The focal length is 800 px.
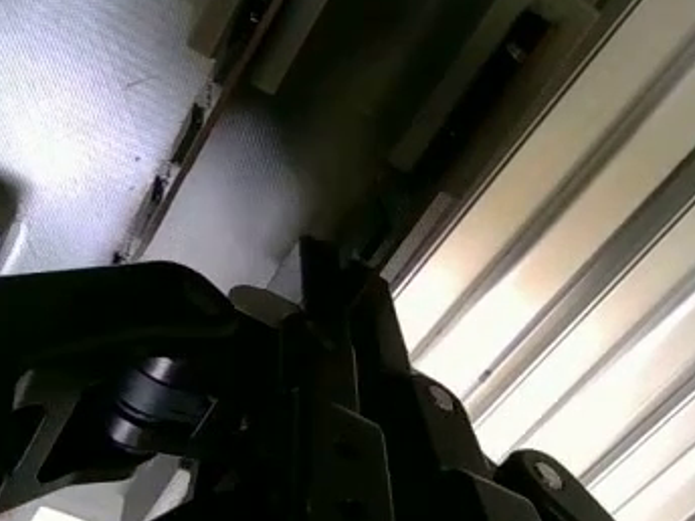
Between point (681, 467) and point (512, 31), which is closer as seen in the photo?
point (512, 31)

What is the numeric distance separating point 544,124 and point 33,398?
0.112 metres

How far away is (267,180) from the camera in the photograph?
0.500 ft

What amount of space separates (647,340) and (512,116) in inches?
3.36

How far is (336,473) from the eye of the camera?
0.084 metres

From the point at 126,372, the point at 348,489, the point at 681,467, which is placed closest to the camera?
the point at 348,489

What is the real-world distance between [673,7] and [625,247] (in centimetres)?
4.9

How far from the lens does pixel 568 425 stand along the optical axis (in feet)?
0.654

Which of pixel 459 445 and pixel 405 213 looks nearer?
pixel 459 445

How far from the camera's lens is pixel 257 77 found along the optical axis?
12.2cm

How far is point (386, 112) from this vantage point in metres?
0.151

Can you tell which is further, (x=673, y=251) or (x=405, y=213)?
(x=673, y=251)

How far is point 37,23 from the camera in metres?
0.135

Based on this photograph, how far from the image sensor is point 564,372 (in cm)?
19.1

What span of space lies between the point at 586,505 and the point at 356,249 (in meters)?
0.069

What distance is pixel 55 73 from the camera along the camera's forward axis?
139mm

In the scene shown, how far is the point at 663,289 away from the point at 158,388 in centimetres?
12.2

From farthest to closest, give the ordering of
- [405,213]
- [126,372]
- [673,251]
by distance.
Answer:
[673,251], [405,213], [126,372]

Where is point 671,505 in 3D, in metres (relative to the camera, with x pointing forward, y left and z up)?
(0.216, -0.088, -0.067)

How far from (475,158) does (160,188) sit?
5.3cm

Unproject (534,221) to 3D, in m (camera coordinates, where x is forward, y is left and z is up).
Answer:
(0.171, -0.039, 0.008)

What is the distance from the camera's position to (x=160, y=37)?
13.8 cm

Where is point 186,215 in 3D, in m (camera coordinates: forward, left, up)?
(0.153, 0.031, 0.009)
